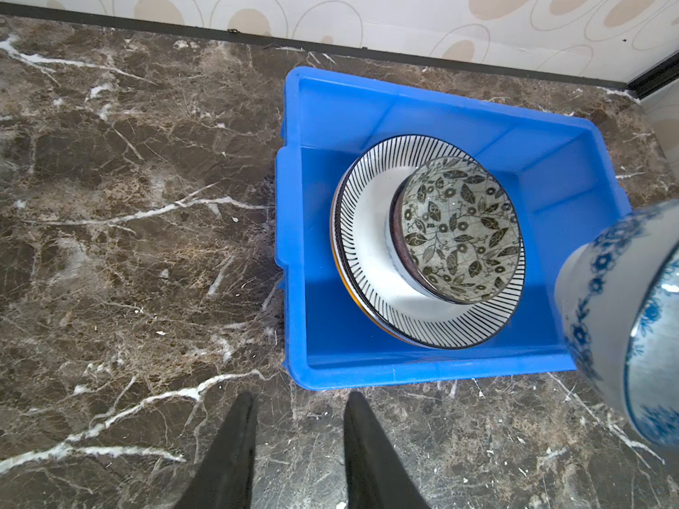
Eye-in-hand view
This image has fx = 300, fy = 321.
**Question:** Name the horizontal side of the striped-rim white plate located at (x=428, y=321), as seen in the picture, where the gripper is.
**Answer:** Left.

**Question:** If the goal is to move the gripper away from the blue plastic bin located at (x=542, y=152), is the correct sideways direction left or right?
**Answer:** Left.

**Question:** From the blue plastic bin located at (x=542, y=152), is the striped-rim white plate located at (x=428, y=321) down or up in the frame?
**Answer:** Down.

